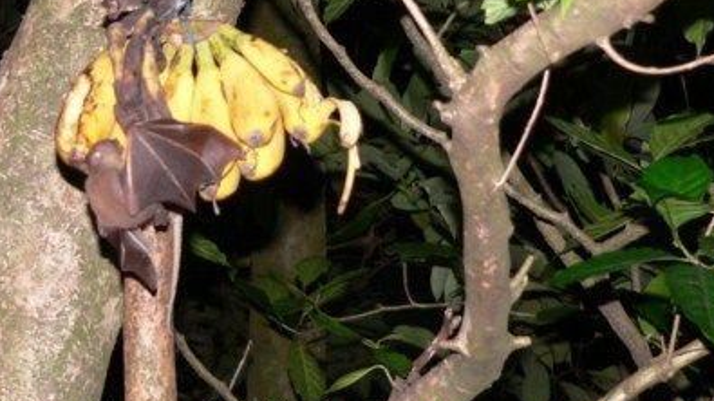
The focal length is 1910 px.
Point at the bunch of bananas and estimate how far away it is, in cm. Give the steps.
Pixel: (219, 100)
Edges: (71, 89), (360, 118)
Apparent size = sqrt((360 - 71)^2 + (118 - 89)^2) = 290 px
Actual size: about 22.8 cm
Distance from the camera = focal length * actual size / apparent size = 1910 * 22.8 / 290 = 150.2 cm
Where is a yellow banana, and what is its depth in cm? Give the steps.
Pixel: (246, 98)
Edges: (216, 38), (264, 145)
Apparent size = sqrt((264 - 216)^2 + (145 - 38)^2) = 117 px
Actual size: about 9.2 cm
Distance from the camera = focal length * actual size / apparent size = 1910 * 9.2 / 117 = 150.2 cm
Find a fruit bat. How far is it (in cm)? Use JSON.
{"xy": [149, 132], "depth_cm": 137.1}
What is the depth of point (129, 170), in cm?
137.0
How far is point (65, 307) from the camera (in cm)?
157.8
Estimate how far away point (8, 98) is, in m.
1.642
